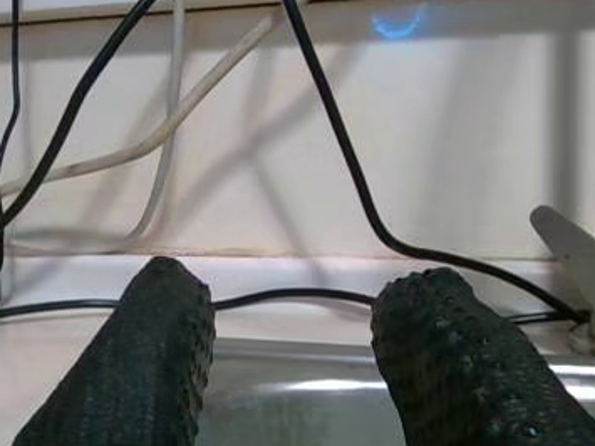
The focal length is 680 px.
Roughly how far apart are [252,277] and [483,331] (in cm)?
36.8

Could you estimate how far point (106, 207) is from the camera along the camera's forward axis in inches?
18.44

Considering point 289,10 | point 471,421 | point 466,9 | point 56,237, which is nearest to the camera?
point 471,421

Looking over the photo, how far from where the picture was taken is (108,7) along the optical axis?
16.30 inches

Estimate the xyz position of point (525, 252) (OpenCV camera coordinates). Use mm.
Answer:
(140, 19, 418)

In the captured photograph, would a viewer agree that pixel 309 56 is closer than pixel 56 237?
Yes

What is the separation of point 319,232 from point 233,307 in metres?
0.076

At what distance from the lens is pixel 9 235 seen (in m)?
0.485

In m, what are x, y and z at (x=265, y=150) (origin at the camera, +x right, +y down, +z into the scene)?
(-0.022, -0.048, 0.440)

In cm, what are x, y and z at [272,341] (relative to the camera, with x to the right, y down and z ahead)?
(-1.6, 7.1, 39.4)

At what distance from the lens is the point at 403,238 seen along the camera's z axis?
17.04 inches

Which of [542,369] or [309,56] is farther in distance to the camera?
[309,56]

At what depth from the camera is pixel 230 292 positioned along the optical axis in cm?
44.5

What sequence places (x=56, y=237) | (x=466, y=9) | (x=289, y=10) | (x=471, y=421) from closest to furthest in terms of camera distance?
(x=471, y=421) < (x=289, y=10) < (x=466, y=9) < (x=56, y=237)

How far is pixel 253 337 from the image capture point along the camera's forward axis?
15.73 inches

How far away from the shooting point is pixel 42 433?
0.207 ft

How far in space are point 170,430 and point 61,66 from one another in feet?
1.425

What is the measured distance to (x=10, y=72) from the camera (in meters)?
0.461

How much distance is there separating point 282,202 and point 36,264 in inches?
7.44

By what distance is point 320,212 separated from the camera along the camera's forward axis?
441 millimetres

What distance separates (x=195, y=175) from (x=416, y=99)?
15.4 cm

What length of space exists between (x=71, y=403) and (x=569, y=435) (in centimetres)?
4.9

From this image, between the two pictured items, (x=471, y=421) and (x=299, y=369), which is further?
(x=299, y=369)
